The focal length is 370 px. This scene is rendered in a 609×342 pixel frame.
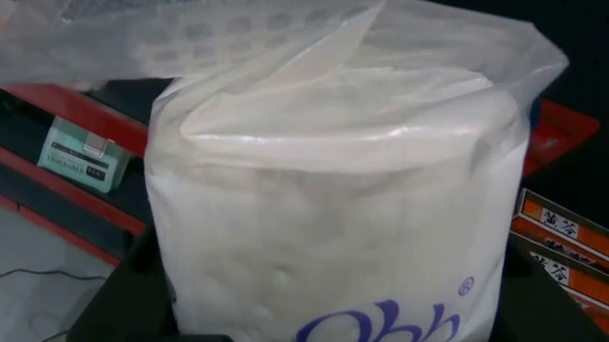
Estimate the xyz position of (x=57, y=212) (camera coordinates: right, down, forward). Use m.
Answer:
(-0.799, 0.133, 1.159)

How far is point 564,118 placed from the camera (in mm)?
246

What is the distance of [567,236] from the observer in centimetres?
36.3

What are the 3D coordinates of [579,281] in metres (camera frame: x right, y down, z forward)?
(0.240, 0.097, 0.340)

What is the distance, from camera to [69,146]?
2.509 feet

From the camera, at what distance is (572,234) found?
0.366 metres

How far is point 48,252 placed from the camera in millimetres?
1184

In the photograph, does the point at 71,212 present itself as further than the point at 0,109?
Yes

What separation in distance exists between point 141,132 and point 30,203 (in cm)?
104.3

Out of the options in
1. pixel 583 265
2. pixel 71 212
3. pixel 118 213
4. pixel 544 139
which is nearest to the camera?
pixel 544 139

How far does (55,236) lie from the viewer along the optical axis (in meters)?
1.203

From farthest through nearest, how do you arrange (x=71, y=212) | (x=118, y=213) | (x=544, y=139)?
1. (x=71, y=212)
2. (x=118, y=213)
3. (x=544, y=139)

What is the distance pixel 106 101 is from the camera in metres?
0.421

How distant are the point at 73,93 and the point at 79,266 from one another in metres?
0.968

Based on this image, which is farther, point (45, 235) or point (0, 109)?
point (45, 235)

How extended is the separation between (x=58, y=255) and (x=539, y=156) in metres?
1.365

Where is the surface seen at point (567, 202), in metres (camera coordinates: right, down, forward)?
(0.264, 0.032, 0.391)

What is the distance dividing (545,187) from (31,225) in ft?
4.713

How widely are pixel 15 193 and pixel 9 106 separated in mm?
478

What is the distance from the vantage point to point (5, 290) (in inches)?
44.58

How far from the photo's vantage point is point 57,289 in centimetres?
114.4

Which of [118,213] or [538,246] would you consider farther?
[118,213]

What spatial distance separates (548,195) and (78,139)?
820 millimetres
